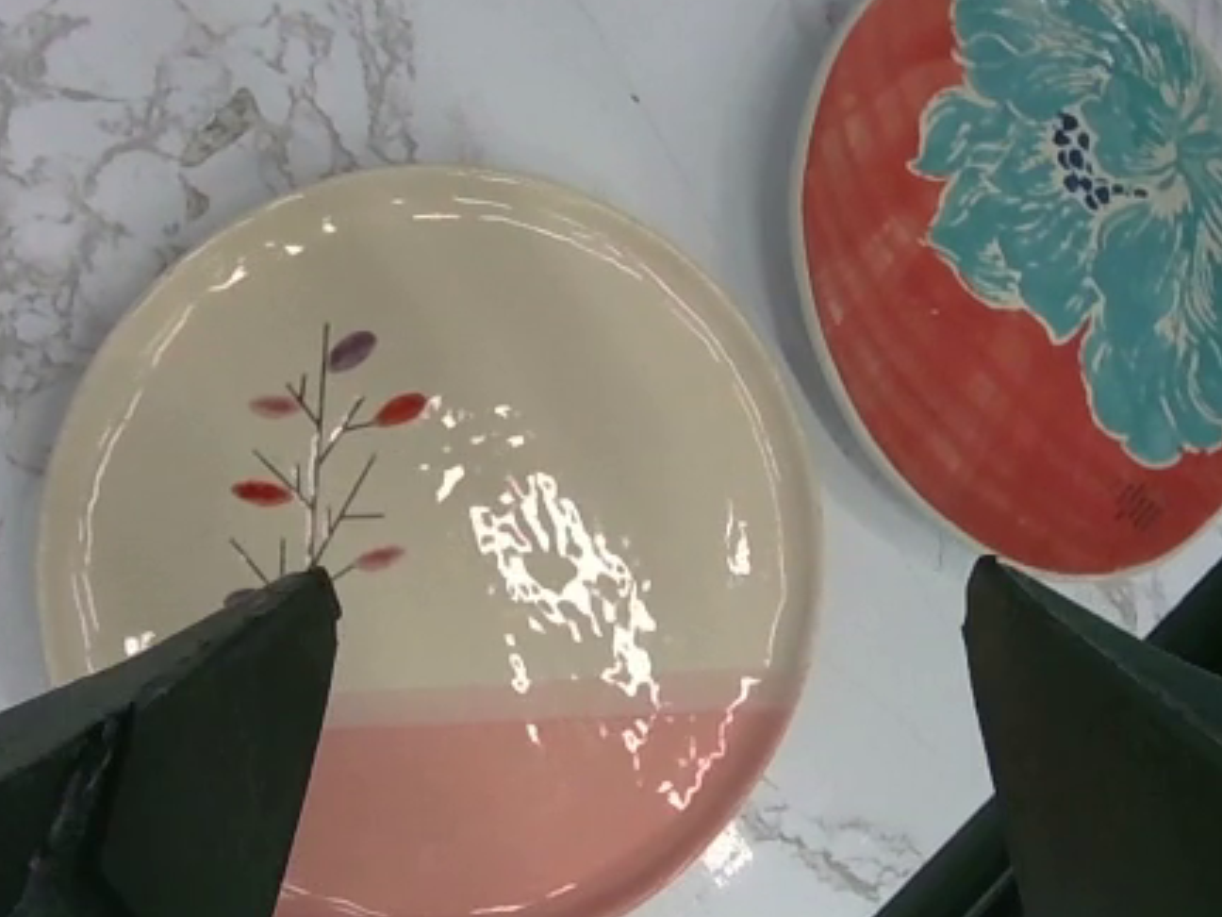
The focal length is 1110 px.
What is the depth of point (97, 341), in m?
0.270
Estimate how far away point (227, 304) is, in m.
0.283
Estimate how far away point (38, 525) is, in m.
0.260
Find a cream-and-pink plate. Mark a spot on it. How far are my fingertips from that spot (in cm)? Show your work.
Where the fingertips would meet: pixel (643, 595), depth: about 14.9 cm
Cream-and-pink plate: pixel (527, 428), depth: about 31.4 cm
Forward = object depth - fingertip depth = 31.4 - 14.9 = 16.5 cm
Right of the fingertips: about -3.5 cm
Down from the fingertips: about -2.6 cm
Straight-line distance = sqrt(forward^2 + right^2 + down^2) = sqrt(16.5^2 + (-3.5)^2 + (-2.6)^2) = 17.1 cm
